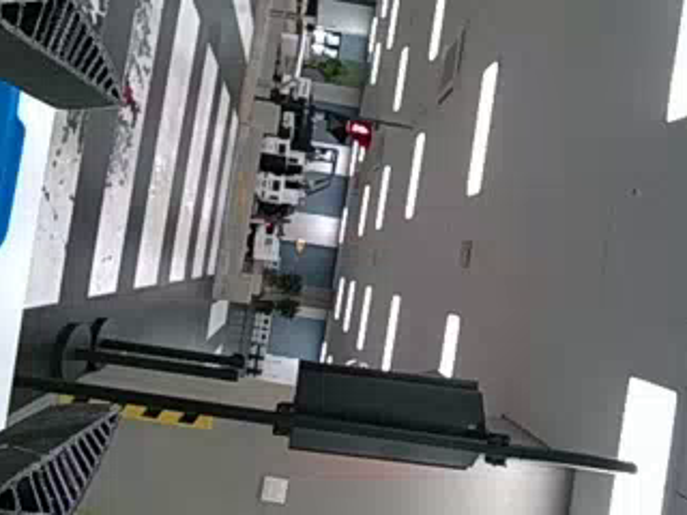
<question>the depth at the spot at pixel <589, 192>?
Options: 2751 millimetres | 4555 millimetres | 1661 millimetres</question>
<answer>2751 millimetres</answer>
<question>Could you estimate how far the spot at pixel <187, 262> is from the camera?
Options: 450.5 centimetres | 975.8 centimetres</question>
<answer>450.5 centimetres</answer>
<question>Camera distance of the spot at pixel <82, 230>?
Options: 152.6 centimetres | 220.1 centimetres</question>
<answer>220.1 centimetres</answer>
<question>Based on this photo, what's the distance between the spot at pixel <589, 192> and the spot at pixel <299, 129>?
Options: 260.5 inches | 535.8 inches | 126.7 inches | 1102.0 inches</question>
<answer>260.5 inches</answer>
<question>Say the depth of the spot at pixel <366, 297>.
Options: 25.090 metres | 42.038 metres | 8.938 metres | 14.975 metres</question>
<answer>8.938 metres</answer>
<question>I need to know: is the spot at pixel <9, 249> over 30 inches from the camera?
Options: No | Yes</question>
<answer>No</answer>
